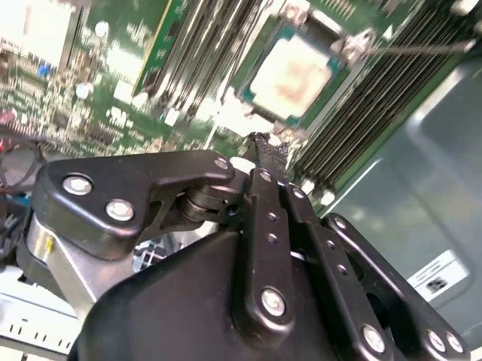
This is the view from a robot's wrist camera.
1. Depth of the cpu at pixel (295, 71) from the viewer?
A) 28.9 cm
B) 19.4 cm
B
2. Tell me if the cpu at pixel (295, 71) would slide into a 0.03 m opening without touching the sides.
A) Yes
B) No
B
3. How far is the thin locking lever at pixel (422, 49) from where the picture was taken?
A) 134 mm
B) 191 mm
B
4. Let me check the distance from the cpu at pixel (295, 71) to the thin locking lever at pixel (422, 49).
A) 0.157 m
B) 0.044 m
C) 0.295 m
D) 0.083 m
D
